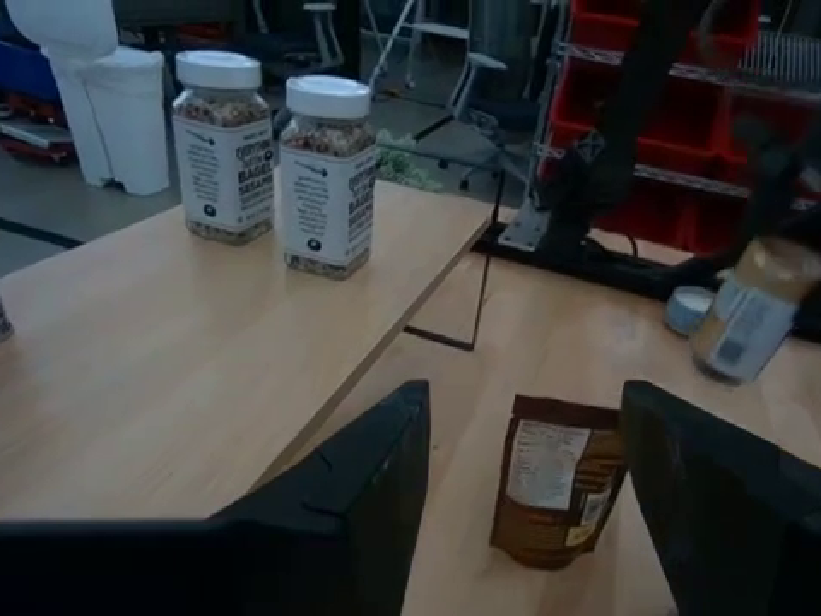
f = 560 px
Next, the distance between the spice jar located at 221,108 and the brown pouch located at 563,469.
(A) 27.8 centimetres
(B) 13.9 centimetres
A

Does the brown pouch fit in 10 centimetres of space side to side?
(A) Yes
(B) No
A

